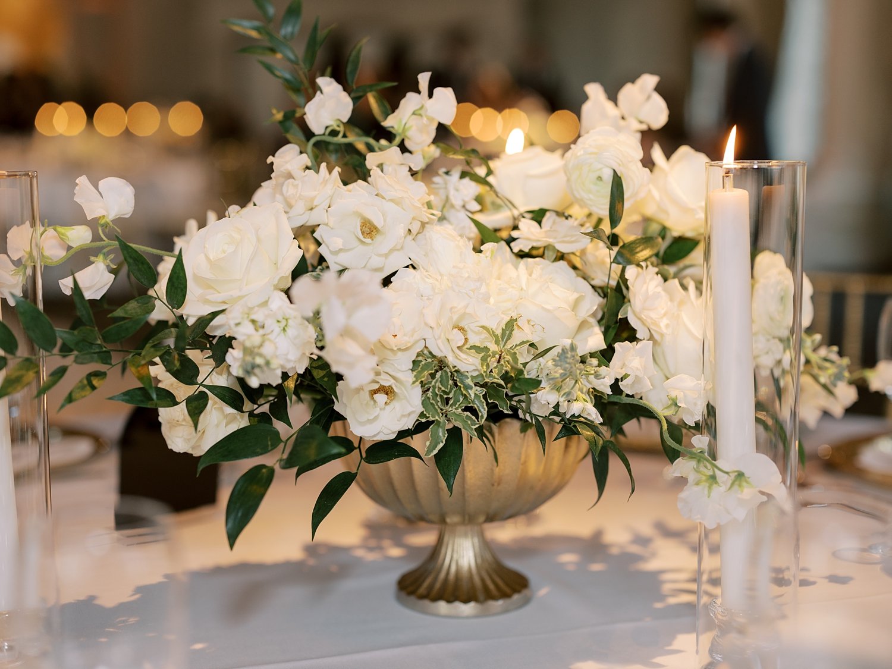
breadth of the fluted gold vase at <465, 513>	7in
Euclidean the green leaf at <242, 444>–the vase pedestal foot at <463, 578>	9in
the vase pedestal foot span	3in
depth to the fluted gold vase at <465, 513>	38in
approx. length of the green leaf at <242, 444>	2in
